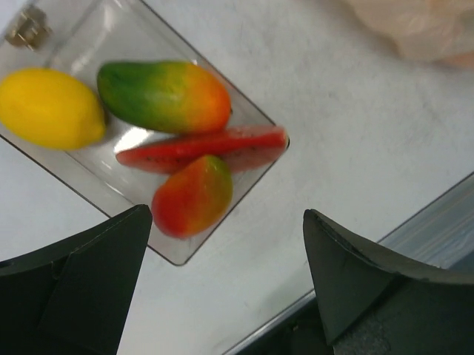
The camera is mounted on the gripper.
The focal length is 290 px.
Horizontal move in the image needed to bring the red-yellow-green fake fruit seen at (195,196) to the tray seen at (84,33): left.
If the red-yellow-green fake fruit seen at (195,196) were picked up and set down at the plastic bag seen at (428,29), it would have traveled across the image to the right.
For the yellow fruit seen at (48,107) to get to the plastic bag seen at (428,29), it must be dragged across the image to the right.
the on-screen vertical direction for getting the plastic bag seen at (428,29) to the red-yellow-green fake fruit seen at (195,196) is down
The red-yellow-green fake fruit seen at (195,196) is the target; the vertical direction the tray seen at (84,33) needs to travel in the image is down.
Considering only the image's vertical axis, the way the yellow fruit seen at (48,107) lies from the red-yellow-green fake fruit seen at (195,196) is up.
